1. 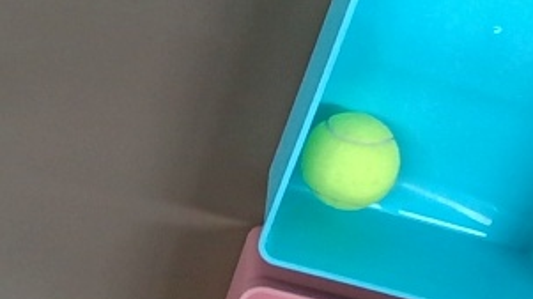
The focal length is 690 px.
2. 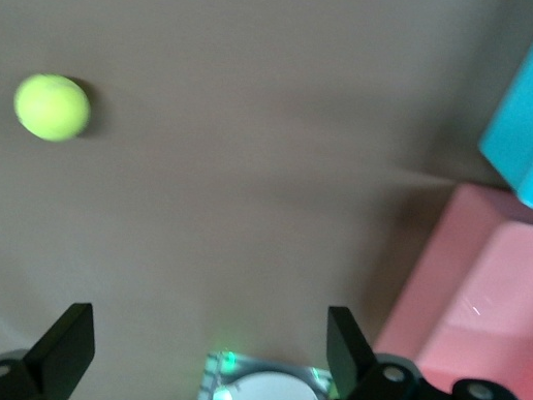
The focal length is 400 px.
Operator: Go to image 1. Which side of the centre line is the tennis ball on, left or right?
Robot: Right.
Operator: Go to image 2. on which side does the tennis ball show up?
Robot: Left.
